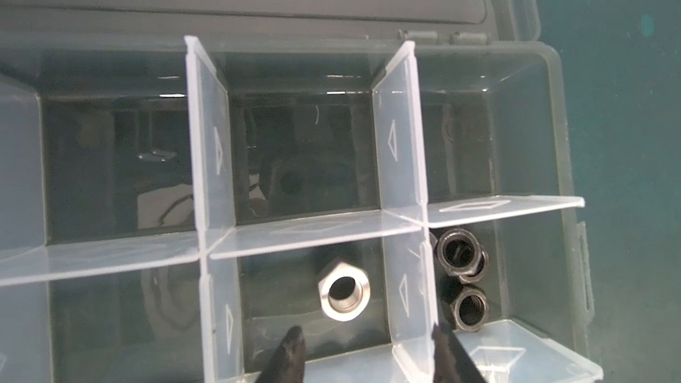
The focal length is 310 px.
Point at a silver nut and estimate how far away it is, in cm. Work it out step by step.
Pixel: (343, 285)
Edge pixels: (319, 280), (367, 303)
Size in the image = sqrt((367 - 319)^2 + (303 - 280)^2) = 53 px
Real size: about 2.5 cm
Depth = focal length * real size / size in the image = 310 * 2.5 / 53 = 14.6 cm
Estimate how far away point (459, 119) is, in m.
0.17
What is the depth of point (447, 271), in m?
0.15
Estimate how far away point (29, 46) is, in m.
0.10
